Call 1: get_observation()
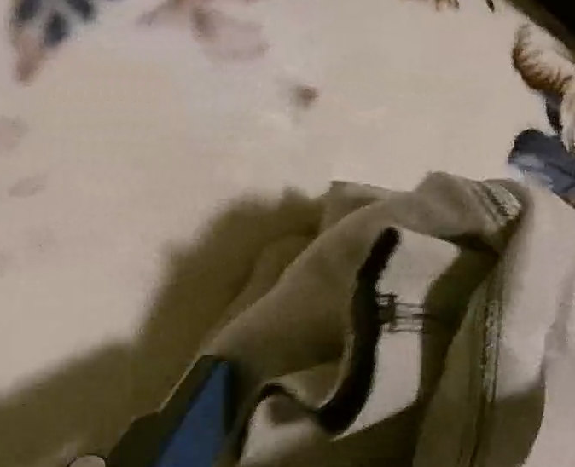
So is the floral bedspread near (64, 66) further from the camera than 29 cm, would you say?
nope
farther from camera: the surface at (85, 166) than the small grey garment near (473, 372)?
yep
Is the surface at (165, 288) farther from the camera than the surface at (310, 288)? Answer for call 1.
yep
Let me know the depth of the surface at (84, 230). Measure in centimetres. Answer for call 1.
14
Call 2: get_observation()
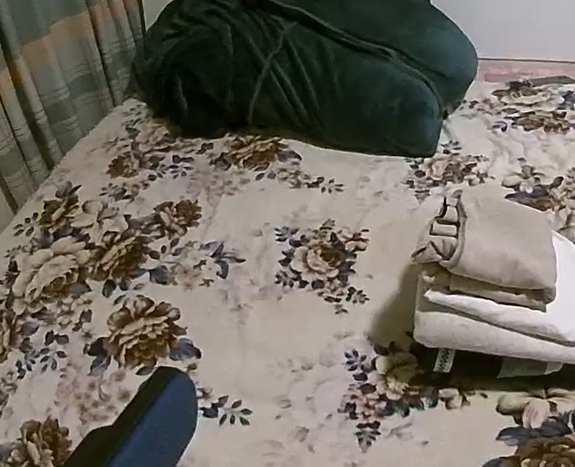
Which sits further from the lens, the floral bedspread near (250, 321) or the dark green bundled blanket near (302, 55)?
dark green bundled blanket
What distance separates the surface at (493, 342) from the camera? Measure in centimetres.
66
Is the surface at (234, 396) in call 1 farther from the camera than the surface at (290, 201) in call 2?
nope
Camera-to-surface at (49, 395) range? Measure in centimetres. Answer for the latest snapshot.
86
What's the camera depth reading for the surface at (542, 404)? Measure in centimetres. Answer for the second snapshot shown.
68
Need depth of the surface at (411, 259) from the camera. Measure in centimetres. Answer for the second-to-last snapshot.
11
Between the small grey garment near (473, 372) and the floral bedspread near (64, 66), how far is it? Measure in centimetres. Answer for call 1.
13
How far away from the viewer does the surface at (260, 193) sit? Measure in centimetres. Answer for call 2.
119
